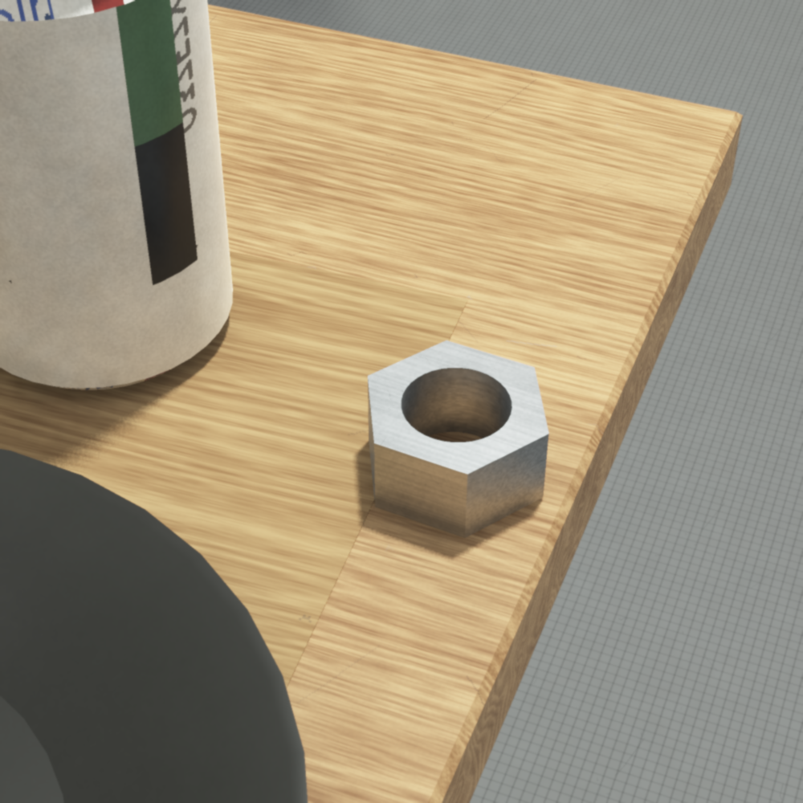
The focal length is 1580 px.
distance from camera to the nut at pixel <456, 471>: 34.0 cm.
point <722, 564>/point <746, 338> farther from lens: Point <746, 338>.
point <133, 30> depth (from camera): 32.4 cm.
